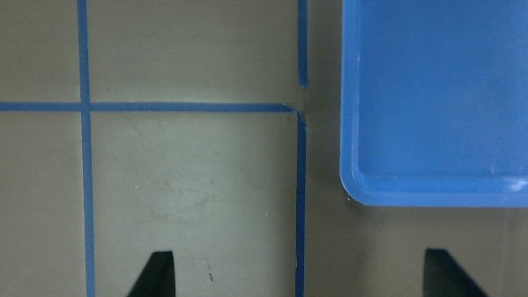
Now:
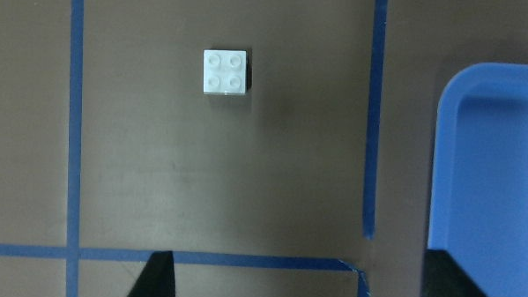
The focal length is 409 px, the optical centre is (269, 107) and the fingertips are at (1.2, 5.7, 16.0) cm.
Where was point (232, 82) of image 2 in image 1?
out of view
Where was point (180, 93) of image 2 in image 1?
out of view
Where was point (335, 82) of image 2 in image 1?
out of view
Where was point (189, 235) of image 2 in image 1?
[171, 89]
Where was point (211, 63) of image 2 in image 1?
out of view
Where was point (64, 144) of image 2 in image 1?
[75, 26]
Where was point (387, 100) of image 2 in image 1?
out of view
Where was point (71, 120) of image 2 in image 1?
[79, 8]
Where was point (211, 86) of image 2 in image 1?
out of view
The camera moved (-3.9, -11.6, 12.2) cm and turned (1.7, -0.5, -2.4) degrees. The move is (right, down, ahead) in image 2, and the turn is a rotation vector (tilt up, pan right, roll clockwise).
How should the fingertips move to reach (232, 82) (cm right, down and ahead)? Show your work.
In image 1: out of view, so can't triangulate
Estimated depth ~ 31.2 cm
Right of the camera = (x - centre x) * depth / focal length = (232 - 269) * 31.2 / 409 = -2.8 cm
Down from the camera = (y - centre y) * depth / focal length = (82 - 107) * 31.2 / 409 = -1.9 cm
Offset = (right, down, depth) - fingertips = (-2.8, -1.9, 31.2) - (1.2, 5.7, 16.0) = (-4.0, -7.6, 15.2) cm
Between the fingers? no
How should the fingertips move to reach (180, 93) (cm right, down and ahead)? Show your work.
In image 1: out of view, so can't triangulate
Estimated depth ~ 32.9 cm
Right of the camera = (x - centre x) * depth / focal length = (180 - 269) * 32.9 / 409 = -7.2 cm
Down from the camera = (y - centre y) * depth / focal length = (93 - 107) * 32.9 / 409 = -1.1 cm
Offset = (right, down, depth) - fingertips = (-7.2, -1.1, 32.9) - (1.2, 5.7, 16.0) = (-8.4, -6.8, 16.9) cm
Between the fingers? no
